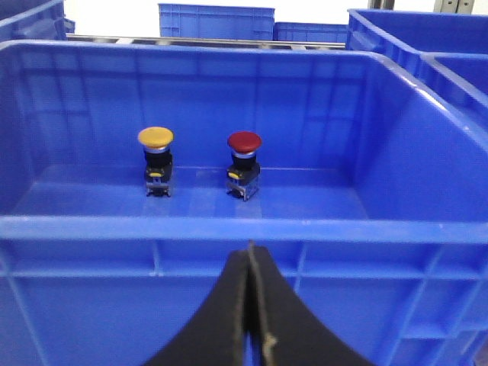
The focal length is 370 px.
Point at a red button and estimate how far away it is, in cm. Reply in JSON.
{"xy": [245, 141], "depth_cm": 42.3}
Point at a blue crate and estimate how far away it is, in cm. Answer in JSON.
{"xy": [180, 20], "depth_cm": 140.7}
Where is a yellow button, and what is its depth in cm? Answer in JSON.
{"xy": [155, 137], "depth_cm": 41.9}
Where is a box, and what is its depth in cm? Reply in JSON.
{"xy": [435, 37], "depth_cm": 74.5}
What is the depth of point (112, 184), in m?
0.470
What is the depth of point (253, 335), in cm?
9.4
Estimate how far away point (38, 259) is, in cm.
17.5
